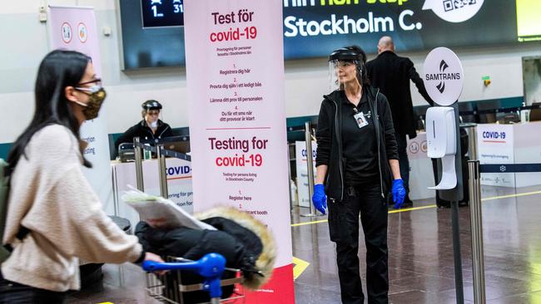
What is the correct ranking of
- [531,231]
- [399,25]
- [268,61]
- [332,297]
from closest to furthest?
1. [268,61]
2. [332,297]
3. [531,231]
4. [399,25]

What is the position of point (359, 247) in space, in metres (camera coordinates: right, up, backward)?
(0.90, -0.96, -8.60)

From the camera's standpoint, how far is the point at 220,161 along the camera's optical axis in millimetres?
5801

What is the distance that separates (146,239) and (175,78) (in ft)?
32.5

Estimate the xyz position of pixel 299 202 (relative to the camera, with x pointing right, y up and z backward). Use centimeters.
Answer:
(40, -70, -1180)

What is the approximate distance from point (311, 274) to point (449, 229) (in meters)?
2.41

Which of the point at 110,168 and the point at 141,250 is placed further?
the point at 110,168

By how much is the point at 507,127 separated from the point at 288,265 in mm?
7166

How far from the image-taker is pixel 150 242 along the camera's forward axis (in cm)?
347

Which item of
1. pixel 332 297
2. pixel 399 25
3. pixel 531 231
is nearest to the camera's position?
pixel 332 297

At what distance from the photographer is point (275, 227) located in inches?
223

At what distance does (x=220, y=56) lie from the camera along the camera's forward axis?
18.6 ft

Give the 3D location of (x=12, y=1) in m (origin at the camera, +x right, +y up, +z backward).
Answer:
(-3.64, 2.13, -12.04)

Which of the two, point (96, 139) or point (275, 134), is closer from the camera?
point (275, 134)

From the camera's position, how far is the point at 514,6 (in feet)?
52.0

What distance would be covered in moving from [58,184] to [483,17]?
13630 millimetres

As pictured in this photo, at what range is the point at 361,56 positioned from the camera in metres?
5.79

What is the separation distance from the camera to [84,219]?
2957 mm

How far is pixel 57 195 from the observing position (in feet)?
9.63

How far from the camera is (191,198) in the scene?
34.0ft

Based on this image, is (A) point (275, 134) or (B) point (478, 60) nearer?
(A) point (275, 134)

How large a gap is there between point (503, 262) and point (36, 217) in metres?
5.42

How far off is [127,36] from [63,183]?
10.1 meters
